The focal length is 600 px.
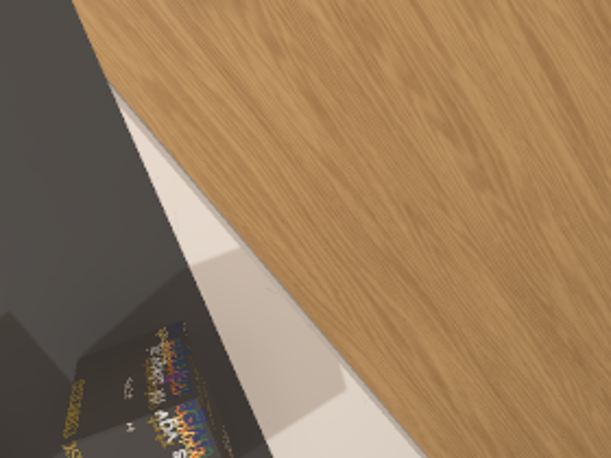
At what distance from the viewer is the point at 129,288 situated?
21.1 cm

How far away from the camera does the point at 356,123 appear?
958mm

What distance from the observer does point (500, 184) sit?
1045 millimetres

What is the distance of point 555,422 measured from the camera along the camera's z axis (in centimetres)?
119.8
